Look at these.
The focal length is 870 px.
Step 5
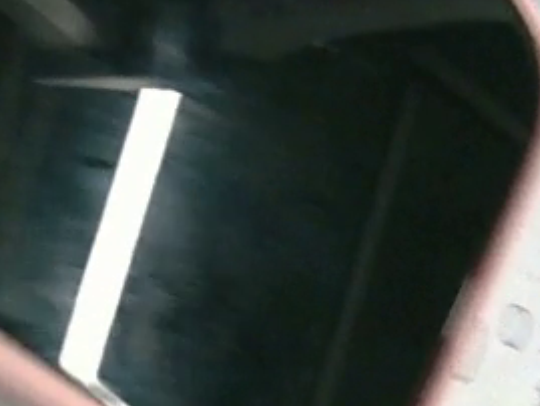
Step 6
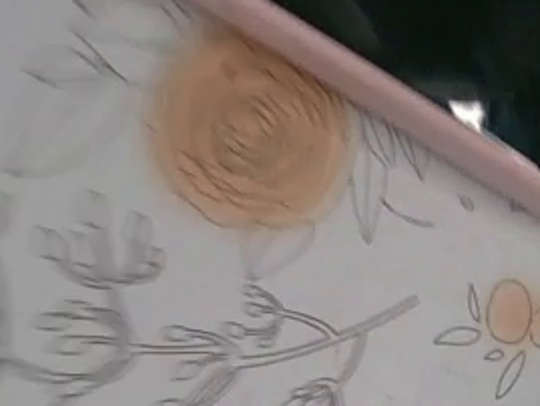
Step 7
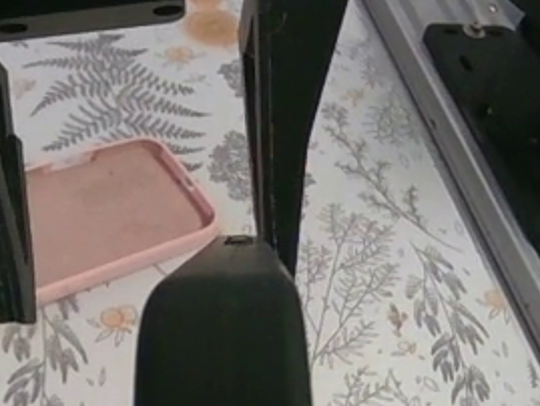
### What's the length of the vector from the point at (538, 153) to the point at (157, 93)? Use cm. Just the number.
23.0

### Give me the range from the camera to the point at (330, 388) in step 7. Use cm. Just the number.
40.2

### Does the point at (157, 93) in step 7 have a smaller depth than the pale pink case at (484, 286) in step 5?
no

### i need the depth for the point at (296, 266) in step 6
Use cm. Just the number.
16.2

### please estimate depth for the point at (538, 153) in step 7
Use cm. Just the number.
53.7

